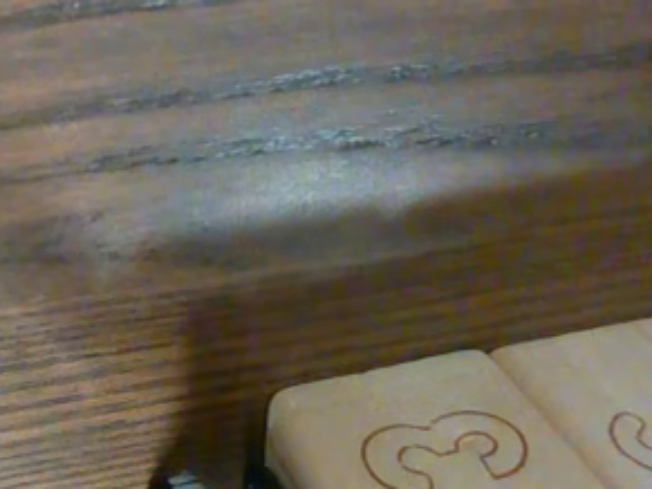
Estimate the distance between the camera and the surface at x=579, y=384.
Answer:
0.096 meters
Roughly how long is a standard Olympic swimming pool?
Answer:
50 metres
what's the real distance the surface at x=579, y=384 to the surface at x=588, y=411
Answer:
0.004 meters
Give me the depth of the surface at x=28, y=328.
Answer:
0.072 meters
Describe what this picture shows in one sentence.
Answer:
Pale wooden blocks with curved outlines marked on top sit side by side on a dark, grainy wooden surface.
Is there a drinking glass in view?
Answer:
No, there is no drinking glass in view.
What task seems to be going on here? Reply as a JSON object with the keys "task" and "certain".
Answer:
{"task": "handling or arranging marked wooden blocks", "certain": false}
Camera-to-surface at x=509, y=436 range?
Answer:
0.087 meters
